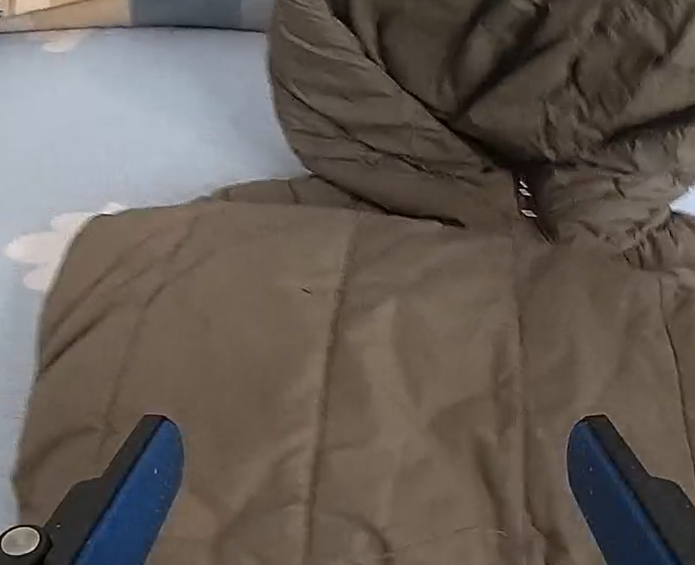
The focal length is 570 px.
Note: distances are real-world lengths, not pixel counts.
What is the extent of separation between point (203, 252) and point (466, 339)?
0.109m

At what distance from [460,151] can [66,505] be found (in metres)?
0.289

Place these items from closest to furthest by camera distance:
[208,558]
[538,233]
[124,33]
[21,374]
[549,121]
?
[208,558], [21,374], [549,121], [538,233], [124,33]

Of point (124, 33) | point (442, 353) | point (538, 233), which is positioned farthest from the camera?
point (124, 33)

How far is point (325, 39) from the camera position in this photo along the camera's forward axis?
26.4 cm

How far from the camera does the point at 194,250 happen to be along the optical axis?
0.225 metres

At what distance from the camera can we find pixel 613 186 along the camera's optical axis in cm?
32.4

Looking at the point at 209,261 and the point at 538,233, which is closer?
the point at 209,261

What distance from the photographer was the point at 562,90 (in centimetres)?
26.8

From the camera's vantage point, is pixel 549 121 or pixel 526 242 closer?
pixel 526 242

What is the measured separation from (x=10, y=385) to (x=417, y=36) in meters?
0.268

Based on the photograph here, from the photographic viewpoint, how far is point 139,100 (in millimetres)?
411

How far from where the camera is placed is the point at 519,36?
24.0cm

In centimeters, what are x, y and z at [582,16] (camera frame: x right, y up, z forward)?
(10.3, 11.7, 21.5)

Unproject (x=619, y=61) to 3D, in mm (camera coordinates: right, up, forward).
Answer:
(134, 109, 241)

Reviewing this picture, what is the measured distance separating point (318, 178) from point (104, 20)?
0.316m

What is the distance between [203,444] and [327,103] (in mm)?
200

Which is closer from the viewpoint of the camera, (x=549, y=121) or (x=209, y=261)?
(x=209, y=261)

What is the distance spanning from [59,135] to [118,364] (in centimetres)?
27.0

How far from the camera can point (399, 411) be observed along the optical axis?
179mm

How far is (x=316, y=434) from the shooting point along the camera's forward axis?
0.174 meters

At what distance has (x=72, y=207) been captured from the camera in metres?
0.330

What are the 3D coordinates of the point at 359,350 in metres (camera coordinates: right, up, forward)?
(0.004, -0.023, 0.195)
